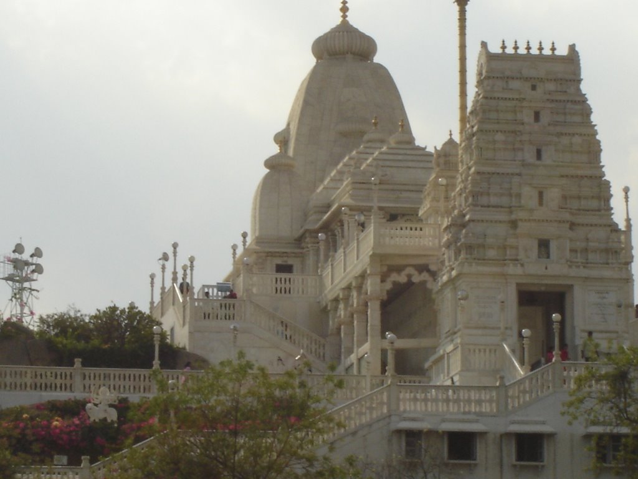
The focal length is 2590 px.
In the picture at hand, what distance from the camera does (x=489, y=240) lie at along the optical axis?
244 feet

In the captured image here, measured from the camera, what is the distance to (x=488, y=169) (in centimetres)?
7538

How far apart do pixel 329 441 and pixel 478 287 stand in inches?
530

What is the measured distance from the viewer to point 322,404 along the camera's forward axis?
65.0 m

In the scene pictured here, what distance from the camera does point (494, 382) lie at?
70.5m

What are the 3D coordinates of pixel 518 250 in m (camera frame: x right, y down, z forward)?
(5.71, 0.31, 74.06)

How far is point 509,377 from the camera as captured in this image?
69.9 m

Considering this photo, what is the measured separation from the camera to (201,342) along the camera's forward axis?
79.5 m

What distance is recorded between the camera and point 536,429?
62500 millimetres

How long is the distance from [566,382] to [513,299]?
10083mm

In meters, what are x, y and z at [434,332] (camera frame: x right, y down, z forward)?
(3.54, 2.83, 79.25)

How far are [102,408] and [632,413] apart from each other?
1474 centimetres

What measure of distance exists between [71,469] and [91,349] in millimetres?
16037

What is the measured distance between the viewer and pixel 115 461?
57.6m

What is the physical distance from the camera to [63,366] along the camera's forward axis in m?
74.0

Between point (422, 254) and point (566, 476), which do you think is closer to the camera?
point (566, 476)

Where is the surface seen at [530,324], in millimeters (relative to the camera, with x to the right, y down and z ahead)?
(6232, 2505, 76312)

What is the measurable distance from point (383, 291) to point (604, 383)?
1784 centimetres

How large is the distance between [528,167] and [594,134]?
219 cm

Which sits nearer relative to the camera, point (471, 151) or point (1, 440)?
point (1, 440)

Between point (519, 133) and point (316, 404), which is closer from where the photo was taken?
point (316, 404)
